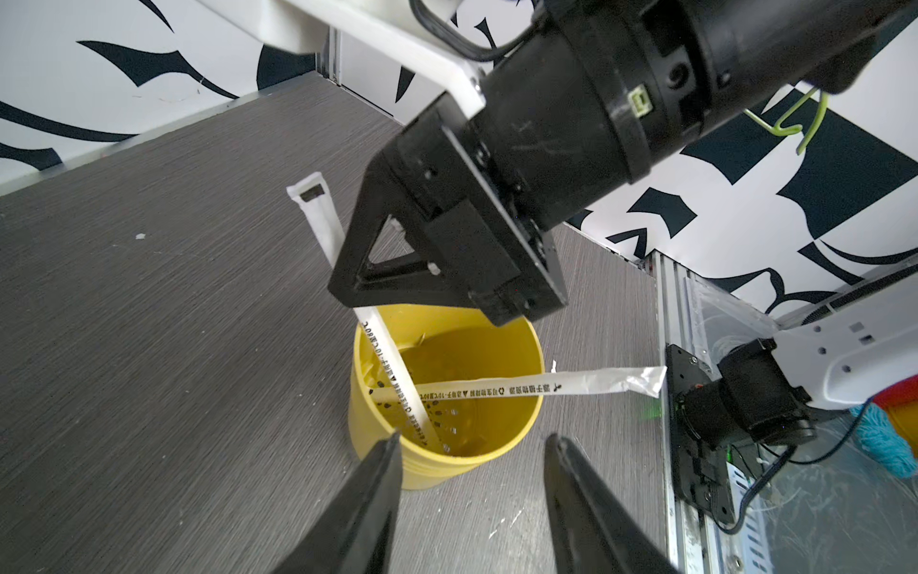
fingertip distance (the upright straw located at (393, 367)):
3.7in
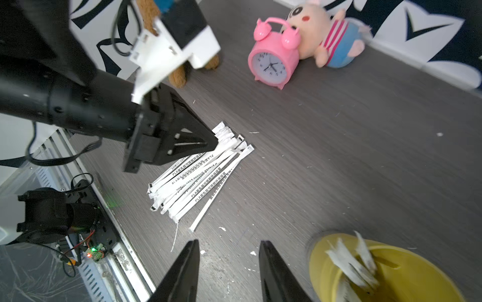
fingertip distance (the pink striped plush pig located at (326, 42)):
16.2in
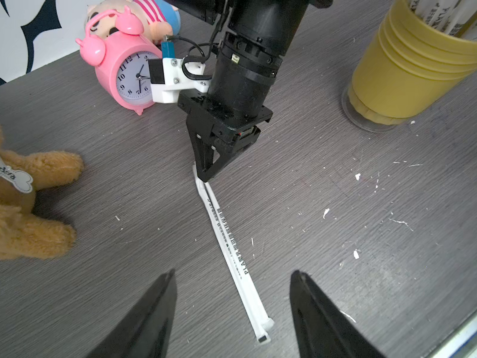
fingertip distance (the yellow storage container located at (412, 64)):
11.3in
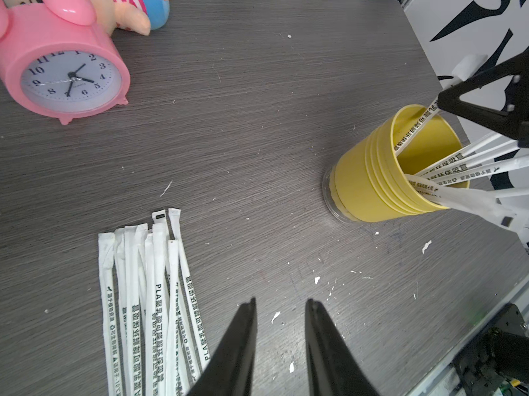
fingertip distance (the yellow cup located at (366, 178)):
8.0in
